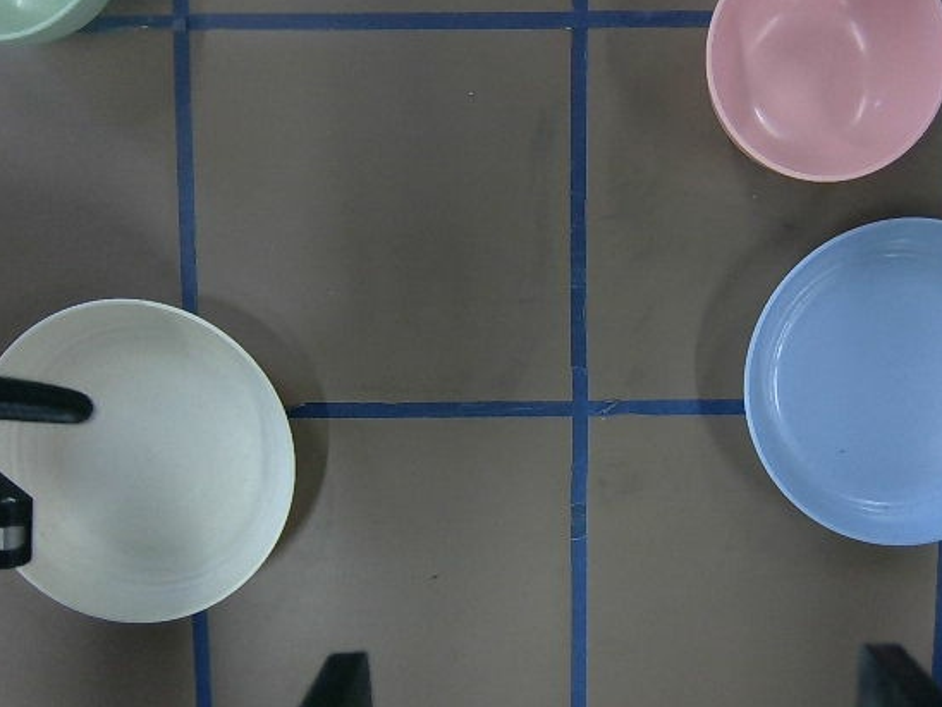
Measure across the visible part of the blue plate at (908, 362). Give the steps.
Actual size: about 20.2 cm
Opposite edges: (906, 219), (906, 544)
Size in pixels = 544 - 219 = 325 px
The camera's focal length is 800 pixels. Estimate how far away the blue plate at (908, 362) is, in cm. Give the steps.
Depth = focal length * actual size / size in pixels = 800 * 20.2 / 325 = 49.7 cm
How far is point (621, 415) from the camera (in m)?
0.513
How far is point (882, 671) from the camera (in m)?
0.136
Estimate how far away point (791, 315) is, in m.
0.499
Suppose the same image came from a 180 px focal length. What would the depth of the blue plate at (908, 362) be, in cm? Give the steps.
Depth = focal length * actual size / size in pixels = 180 * 20.2 / 325 = 11.2 cm
